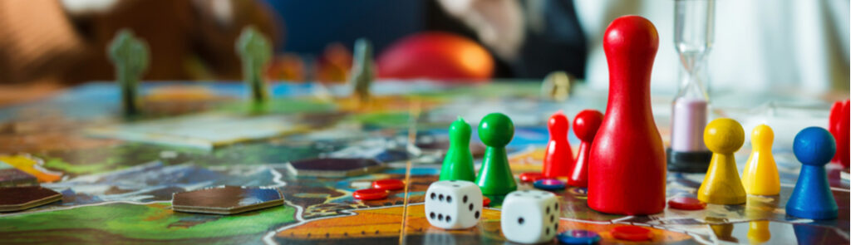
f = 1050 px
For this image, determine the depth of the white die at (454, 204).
269 mm.
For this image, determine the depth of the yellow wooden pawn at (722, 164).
312 mm.
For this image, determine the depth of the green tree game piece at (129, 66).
636 mm.
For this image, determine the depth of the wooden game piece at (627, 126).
298 mm.
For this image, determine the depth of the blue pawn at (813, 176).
290 mm.
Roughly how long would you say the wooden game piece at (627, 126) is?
56 mm.
